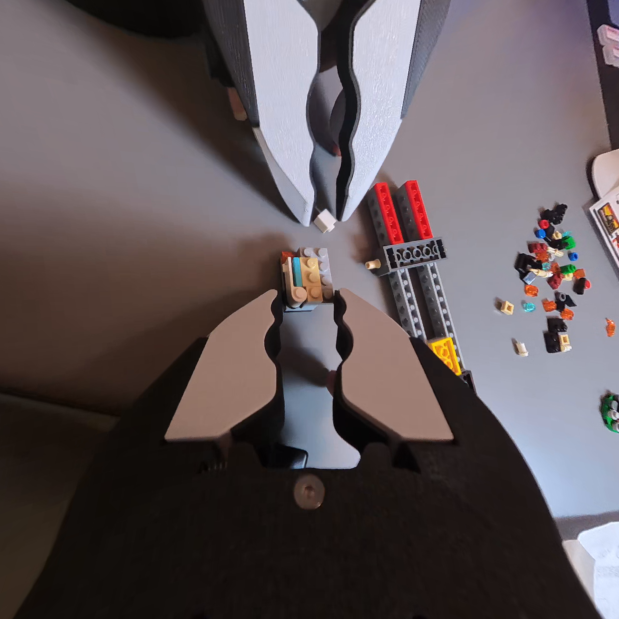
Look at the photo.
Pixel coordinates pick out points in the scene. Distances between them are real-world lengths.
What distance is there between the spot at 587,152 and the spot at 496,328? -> around 24.0 cm
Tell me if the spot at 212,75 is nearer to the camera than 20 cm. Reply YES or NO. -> YES
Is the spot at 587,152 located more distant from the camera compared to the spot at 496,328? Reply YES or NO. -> YES
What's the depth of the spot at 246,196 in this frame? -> around 14.9 cm
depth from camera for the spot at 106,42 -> around 13.5 cm
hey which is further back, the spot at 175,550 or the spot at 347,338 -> the spot at 347,338
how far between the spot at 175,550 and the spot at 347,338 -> around 7.1 cm
